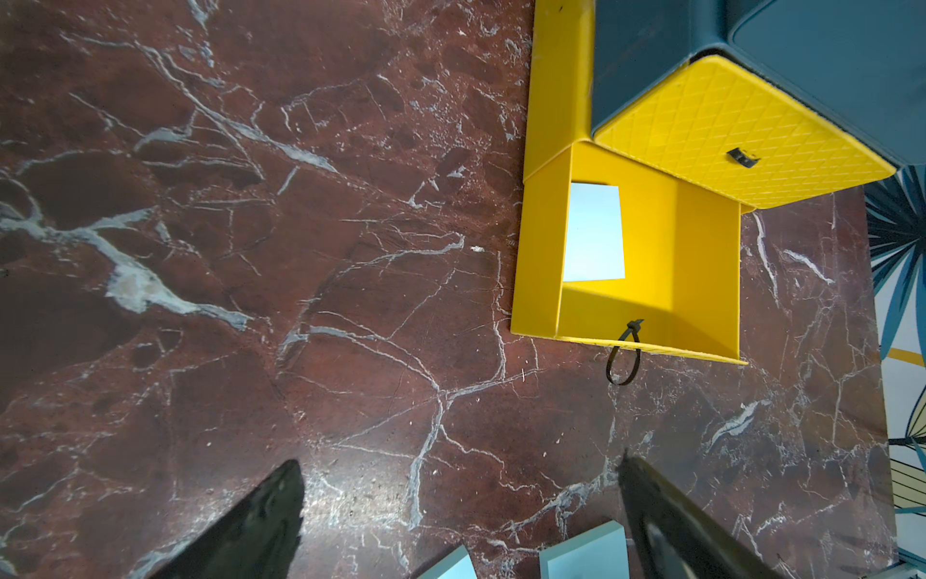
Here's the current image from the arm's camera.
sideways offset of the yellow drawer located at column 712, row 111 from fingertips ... Right: 0.130 metres
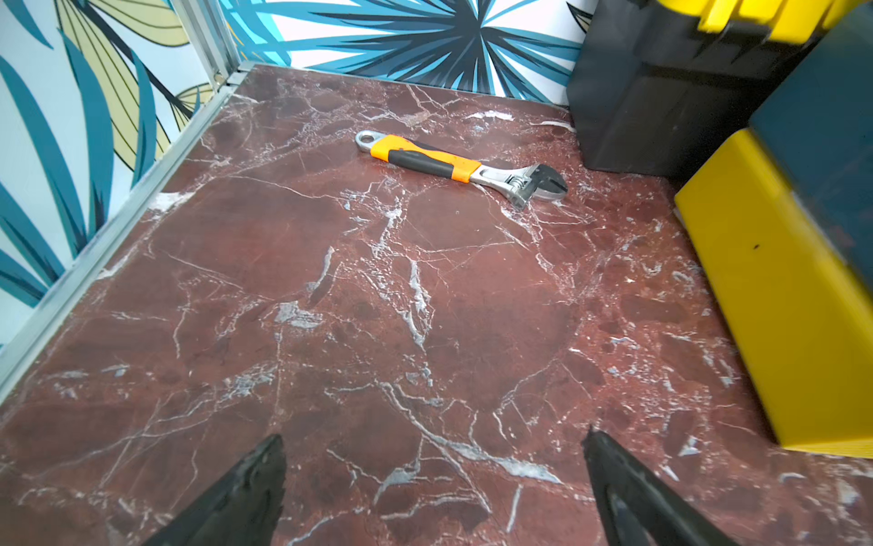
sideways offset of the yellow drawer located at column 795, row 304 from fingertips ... Right: 0.225 metres
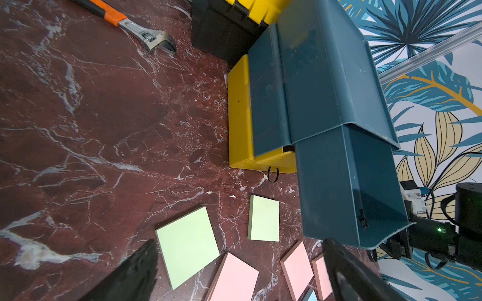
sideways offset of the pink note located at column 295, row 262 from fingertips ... Right: 0.121 metres
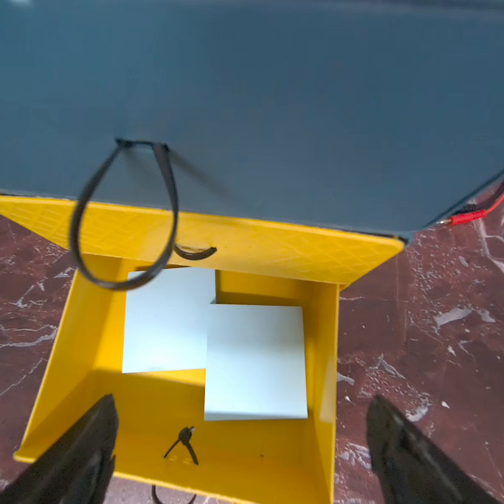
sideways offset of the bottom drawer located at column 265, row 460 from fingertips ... Right: 0.018 metres
